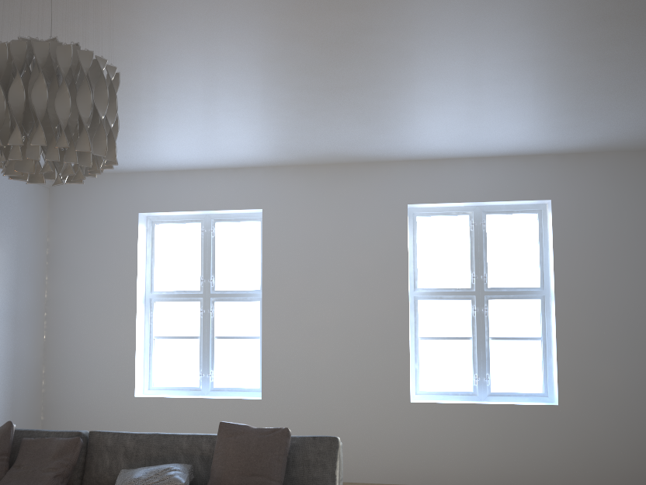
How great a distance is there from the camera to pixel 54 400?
637 cm

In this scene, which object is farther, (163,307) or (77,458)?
(163,307)

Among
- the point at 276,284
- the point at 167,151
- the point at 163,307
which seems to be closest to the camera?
the point at 167,151

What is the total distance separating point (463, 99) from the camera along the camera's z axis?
4477 mm

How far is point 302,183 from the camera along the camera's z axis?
20.5 feet

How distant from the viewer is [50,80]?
1703 mm

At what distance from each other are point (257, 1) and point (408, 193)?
10.7ft

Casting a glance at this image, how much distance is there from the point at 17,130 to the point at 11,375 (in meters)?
4.99

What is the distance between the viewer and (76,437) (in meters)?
3.85

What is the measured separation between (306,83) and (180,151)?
1915mm

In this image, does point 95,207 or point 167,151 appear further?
point 95,207

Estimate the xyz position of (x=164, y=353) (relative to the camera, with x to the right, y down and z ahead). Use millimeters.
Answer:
(-1522, 1060, 6522)

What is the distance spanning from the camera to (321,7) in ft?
10.4

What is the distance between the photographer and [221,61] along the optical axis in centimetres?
378

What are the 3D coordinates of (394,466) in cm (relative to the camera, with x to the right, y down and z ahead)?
(61, 191, 585)

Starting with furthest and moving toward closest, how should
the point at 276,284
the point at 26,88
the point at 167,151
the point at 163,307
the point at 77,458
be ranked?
the point at 163,307 → the point at 276,284 → the point at 167,151 → the point at 77,458 → the point at 26,88

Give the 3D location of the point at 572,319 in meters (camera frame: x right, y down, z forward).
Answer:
(2.07, 0.64, 5.77)

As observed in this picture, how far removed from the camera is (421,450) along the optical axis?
19.1 ft

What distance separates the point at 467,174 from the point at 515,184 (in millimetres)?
412

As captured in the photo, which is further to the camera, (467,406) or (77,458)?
(467,406)

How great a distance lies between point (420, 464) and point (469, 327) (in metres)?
1.26

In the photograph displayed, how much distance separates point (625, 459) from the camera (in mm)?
5588

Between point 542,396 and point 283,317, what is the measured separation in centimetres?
233
